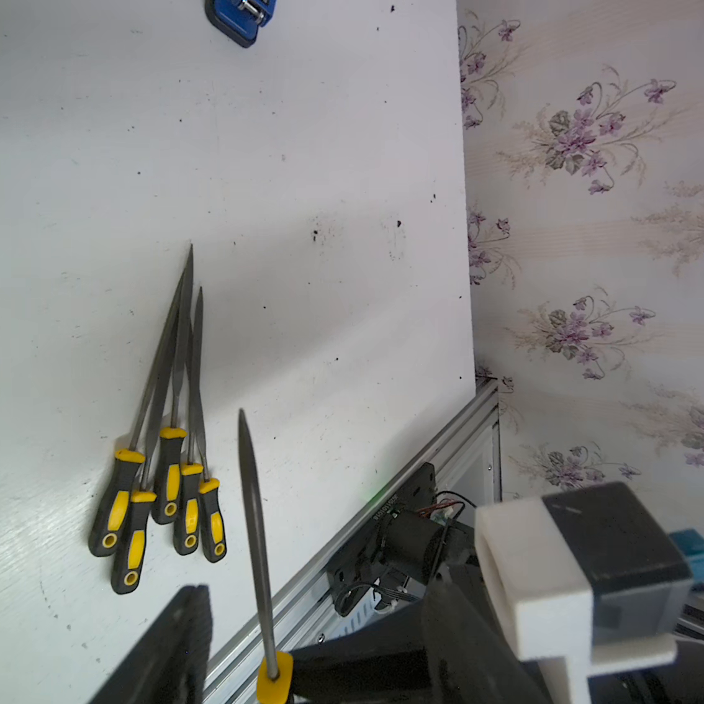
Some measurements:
Side of the blade at 186,290 with respect to the end effector: left or right? -> Left, no doubt.
What's the approach distance from the fingertips to the blade at 186,290? (in cm) -> 21.3 cm or so.
